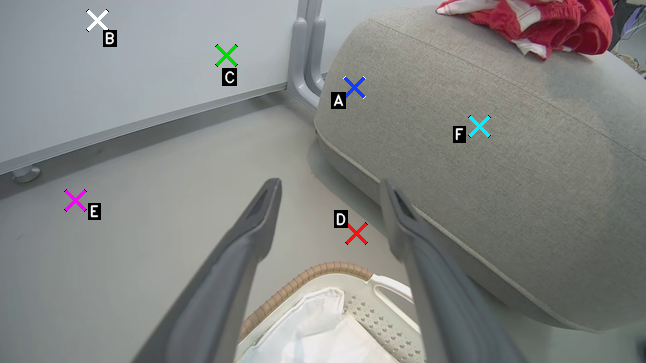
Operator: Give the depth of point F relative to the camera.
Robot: Close to 0.287 m.
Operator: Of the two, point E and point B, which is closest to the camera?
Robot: Going with point B.
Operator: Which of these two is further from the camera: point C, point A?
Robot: Point C.
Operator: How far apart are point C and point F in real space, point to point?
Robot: About 0.461 m apart.
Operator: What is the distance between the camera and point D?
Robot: I'd estimate 0.468 m.
